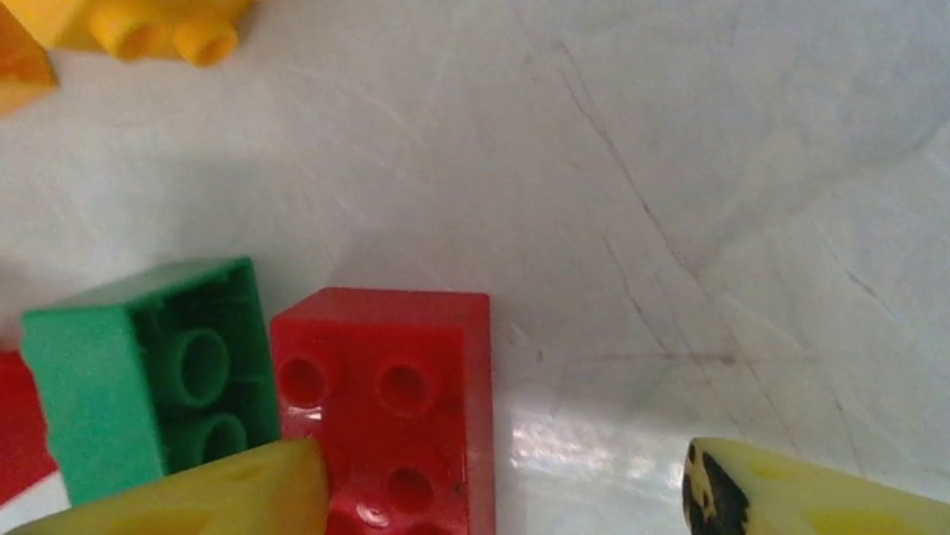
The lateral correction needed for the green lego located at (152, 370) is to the left.
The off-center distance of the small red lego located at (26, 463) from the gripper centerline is 3.7 in left.
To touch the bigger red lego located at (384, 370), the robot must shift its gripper 0.7 in left, 0.6 in up and 0.2 in forward.
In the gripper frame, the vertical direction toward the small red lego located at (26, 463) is down.
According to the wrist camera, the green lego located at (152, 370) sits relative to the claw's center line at 0.5 in up.
